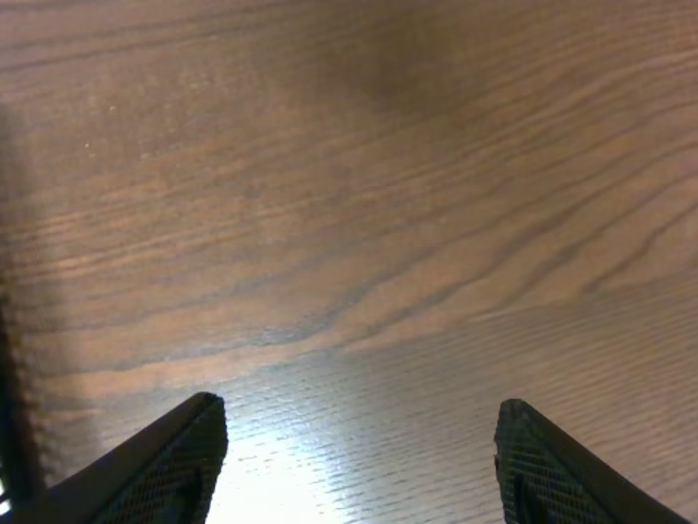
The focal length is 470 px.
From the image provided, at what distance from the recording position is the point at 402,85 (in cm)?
26.5

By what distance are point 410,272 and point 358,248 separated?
0.108 feet

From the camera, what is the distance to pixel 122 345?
26.9cm

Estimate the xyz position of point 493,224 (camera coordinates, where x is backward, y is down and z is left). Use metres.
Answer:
(-0.267, -0.021, -0.083)

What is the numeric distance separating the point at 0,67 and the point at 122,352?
174 mm

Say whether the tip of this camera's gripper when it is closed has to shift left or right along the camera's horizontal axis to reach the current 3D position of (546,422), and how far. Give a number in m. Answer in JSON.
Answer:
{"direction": "right", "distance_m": 0.032}

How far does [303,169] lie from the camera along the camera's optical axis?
26.6 cm

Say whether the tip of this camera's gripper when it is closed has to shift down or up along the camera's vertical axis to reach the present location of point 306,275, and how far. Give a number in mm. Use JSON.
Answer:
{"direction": "up", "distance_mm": 27}

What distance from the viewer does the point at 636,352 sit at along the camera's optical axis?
26.9cm

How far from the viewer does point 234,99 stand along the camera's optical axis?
0.265 meters

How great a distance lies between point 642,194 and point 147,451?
28.9 centimetres

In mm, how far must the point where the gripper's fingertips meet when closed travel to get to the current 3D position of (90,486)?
50

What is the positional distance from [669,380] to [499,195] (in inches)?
5.79

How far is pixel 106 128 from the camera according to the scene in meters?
0.266

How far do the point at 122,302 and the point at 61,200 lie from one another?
6.7 centimetres

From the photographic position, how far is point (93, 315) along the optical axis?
26.8 centimetres

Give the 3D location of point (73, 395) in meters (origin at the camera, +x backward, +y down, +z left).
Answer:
(-0.269, 0.076, 0.156)

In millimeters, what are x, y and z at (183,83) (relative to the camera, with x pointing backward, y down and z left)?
(-265, -100, 93)

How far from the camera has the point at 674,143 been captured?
10.48 inches

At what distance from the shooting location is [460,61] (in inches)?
10.43

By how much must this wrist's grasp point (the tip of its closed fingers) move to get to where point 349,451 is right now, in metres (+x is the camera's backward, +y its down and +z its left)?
(-0.176, 0.074, 0.001)

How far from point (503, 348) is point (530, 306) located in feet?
0.093
